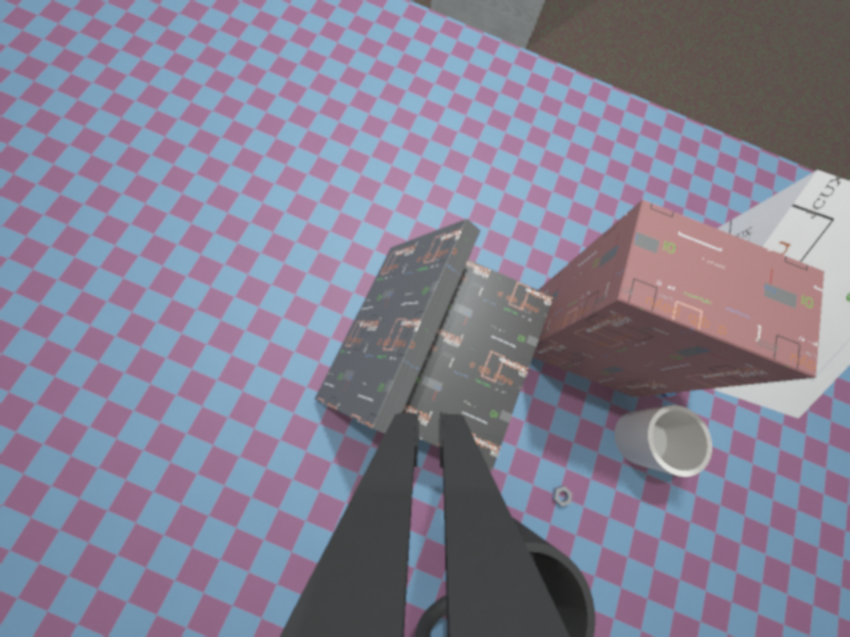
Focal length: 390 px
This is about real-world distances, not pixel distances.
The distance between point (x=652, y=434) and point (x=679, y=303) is 176 mm.
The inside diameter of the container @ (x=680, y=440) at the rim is 43 mm.
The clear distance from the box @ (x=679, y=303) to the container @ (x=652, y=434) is 9 mm.
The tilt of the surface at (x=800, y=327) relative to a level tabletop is 0 deg.
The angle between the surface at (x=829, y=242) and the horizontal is 41 deg.
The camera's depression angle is 74 deg.
